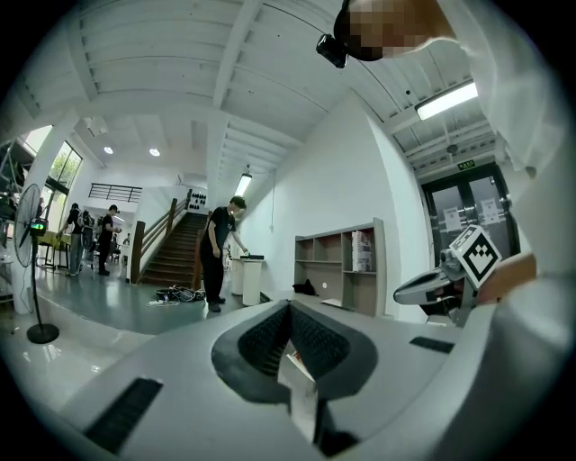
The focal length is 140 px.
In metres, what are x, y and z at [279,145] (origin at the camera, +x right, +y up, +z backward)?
(-0.152, 1.468, -2.081)

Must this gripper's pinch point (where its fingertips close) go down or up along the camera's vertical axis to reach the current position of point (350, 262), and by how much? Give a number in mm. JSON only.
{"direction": "down", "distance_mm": 179}

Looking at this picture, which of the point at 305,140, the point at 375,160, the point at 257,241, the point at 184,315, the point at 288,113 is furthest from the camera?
the point at 257,241

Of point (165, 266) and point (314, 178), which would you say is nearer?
point (314, 178)

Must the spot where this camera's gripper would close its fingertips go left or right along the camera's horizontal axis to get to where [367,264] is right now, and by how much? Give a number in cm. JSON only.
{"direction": "right", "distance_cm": 52.5}

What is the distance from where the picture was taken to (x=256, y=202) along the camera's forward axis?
3.562 metres

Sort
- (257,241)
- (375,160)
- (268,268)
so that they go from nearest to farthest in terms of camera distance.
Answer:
(375,160) < (268,268) < (257,241)

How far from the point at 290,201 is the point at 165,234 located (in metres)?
4.333

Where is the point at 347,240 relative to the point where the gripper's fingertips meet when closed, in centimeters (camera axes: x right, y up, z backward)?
(44.3, -1.6, -87.2)

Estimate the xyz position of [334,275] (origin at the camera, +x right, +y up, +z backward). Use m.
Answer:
(0.406, -0.392, -1.135)

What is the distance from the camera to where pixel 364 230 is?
84.3 centimetres

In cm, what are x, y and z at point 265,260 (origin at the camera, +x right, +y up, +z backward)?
(-43.6, -56.5, -258.8)

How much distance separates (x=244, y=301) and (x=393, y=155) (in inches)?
111.29

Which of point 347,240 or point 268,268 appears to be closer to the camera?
point 347,240

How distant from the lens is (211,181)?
2.827 meters

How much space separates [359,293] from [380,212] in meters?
0.611

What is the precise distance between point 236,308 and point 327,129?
2.809m

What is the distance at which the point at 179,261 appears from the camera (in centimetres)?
296.7

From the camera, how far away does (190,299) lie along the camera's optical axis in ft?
5.892

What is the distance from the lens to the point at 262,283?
2.666m

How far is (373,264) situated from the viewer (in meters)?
0.846

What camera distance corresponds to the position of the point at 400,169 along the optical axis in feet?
3.700

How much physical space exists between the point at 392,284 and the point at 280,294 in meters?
0.972

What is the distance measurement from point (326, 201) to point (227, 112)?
1622mm

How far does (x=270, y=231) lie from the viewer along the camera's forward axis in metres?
2.532

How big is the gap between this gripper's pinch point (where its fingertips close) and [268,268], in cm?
245.4

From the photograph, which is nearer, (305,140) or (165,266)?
(305,140)
